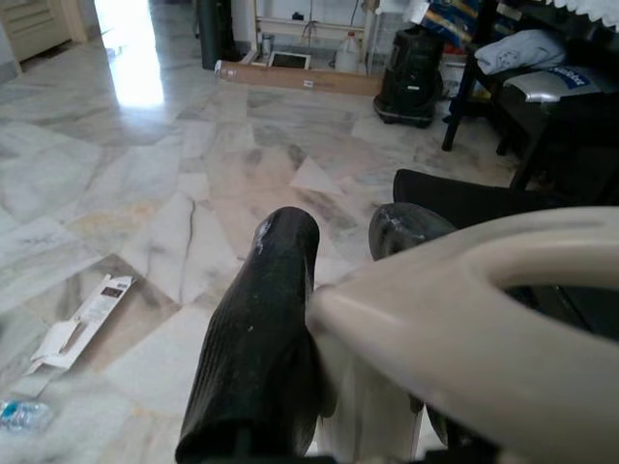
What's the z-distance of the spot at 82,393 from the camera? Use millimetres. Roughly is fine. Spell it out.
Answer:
eight hundred twenty-eight millimetres
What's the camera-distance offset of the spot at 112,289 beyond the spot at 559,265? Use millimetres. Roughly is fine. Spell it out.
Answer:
nine hundred seven millimetres
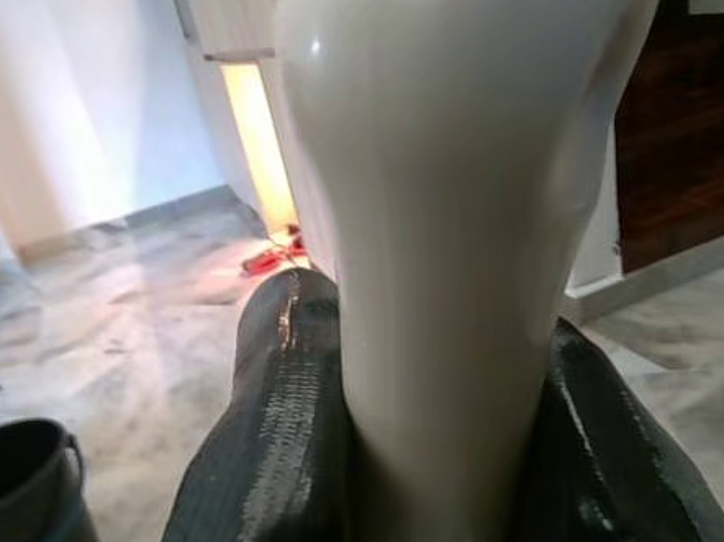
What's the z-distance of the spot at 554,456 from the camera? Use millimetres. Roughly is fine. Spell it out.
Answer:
sixty-four millimetres
